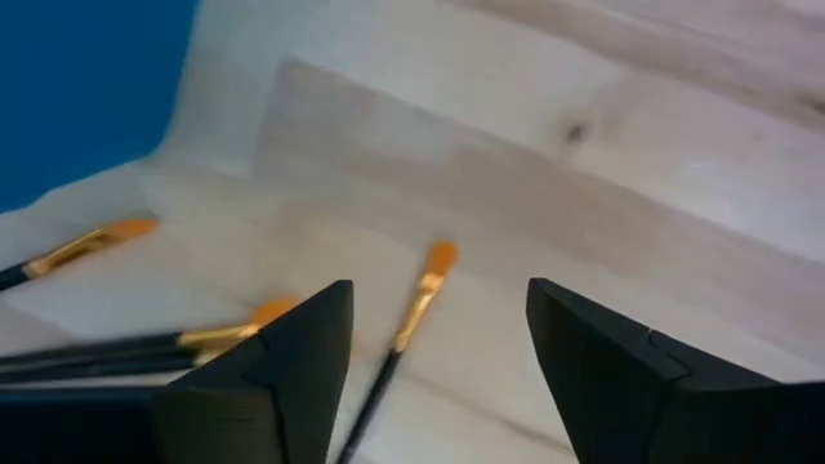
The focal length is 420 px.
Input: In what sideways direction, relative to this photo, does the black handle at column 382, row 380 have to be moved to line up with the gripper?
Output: right
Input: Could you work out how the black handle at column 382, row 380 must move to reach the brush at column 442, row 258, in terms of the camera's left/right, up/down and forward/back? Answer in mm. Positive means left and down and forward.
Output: -22, -48, -16
